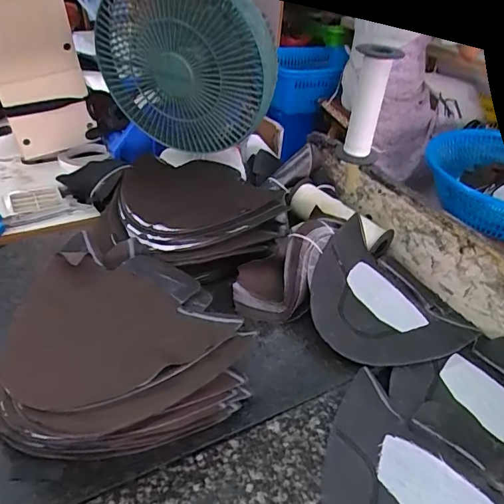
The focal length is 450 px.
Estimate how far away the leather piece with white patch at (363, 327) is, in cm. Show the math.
Edges: (335, 231), (454, 353)
Real size ≈ 17.8 cm
Size in the image = √((454 - 335)² + (353 - 231)²) = 170 px
Distance from the camera = focal length × real size / size in the image = 450 × 17.8 / 170 = 47.1 cm
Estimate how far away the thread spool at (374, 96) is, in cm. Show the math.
Edges: (380, 45), (363, 163)
Real size ≈ 15.8 cm
Size in the image = √((380 - 363)² + (163 - 45)²) = 119 px
Distance from the camera = focal length × real size / size in the image = 450 × 15.8 / 119 = 59.7 cm
